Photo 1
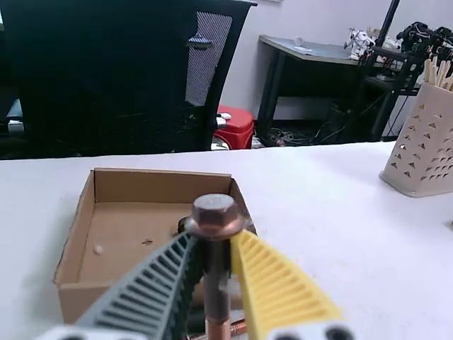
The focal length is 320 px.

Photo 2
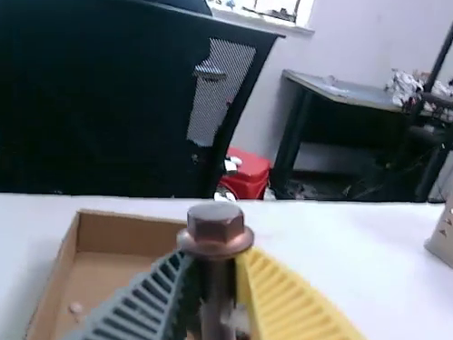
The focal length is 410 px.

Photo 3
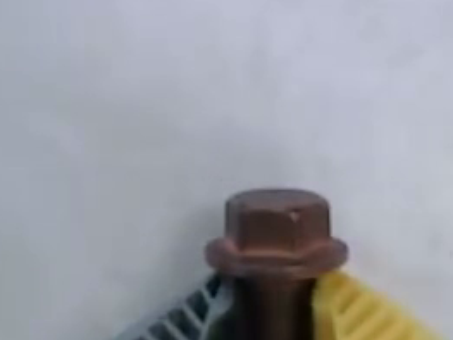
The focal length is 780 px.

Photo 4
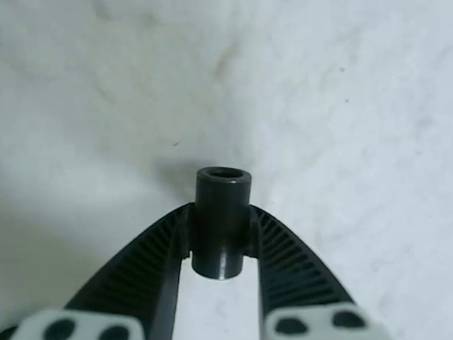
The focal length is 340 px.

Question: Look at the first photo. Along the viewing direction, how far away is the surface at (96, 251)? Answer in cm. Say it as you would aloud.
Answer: Thirty-six centimetres.

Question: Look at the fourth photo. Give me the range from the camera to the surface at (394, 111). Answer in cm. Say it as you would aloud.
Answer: Thirteen centimetres.

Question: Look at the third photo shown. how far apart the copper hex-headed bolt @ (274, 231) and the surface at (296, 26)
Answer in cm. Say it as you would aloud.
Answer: Four centimetres.

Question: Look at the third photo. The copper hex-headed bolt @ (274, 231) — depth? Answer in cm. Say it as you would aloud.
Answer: Twelve centimetres.

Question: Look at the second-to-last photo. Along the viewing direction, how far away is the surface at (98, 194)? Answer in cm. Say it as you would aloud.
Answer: Fifteen centimetres.

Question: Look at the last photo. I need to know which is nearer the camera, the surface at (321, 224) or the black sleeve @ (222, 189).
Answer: The black sleeve @ (222, 189).

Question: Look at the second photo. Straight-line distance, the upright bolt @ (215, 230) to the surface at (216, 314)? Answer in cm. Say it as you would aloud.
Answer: Three centimetres.

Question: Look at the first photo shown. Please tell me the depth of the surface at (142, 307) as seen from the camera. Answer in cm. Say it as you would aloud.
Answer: Nine centimetres.

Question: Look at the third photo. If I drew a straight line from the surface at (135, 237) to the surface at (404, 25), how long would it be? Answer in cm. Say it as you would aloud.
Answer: Seven centimetres.

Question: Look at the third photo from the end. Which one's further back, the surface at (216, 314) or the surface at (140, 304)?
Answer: The surface at (216, 314).

